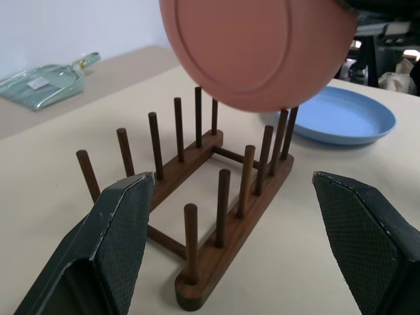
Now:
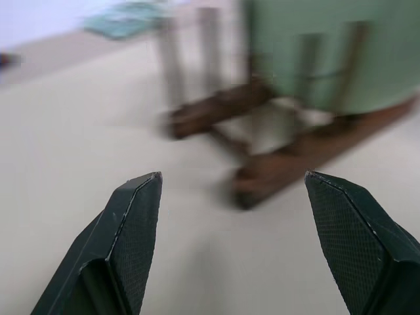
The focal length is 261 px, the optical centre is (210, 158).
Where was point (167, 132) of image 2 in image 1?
hidden
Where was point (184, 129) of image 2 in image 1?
hidden
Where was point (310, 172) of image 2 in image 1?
on the gripper
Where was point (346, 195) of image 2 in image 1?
on the gripper
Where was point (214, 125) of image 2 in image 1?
hidden
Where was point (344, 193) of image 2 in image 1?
on the gripper
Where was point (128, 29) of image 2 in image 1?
[43, 97]
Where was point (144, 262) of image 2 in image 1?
on the gripper
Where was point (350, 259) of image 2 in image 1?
on the gripper
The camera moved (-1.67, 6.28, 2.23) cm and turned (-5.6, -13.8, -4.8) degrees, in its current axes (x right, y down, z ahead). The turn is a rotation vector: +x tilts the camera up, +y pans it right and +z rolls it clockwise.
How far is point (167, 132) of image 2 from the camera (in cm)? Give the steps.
Same point in image 1: hidden, so can't triangulate
Depth by eye ≈ 23.6 cm
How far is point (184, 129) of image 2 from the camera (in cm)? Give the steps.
Same point in image 1: hidden, so can't triangulate
Depth by eye ≈ 22.2 cm
